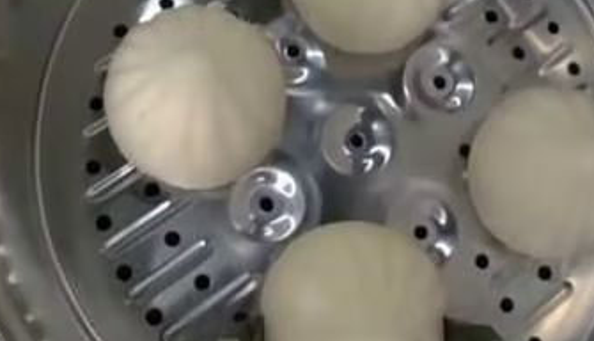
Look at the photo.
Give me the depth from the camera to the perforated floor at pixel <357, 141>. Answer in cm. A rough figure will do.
28 centimetres
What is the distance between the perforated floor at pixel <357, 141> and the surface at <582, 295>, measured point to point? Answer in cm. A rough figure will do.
13 centimetres
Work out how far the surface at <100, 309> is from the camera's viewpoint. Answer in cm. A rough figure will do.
24 centimetres
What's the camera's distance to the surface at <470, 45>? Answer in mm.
285 millimetres
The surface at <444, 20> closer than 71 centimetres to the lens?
Yes
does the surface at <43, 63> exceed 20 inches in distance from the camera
No
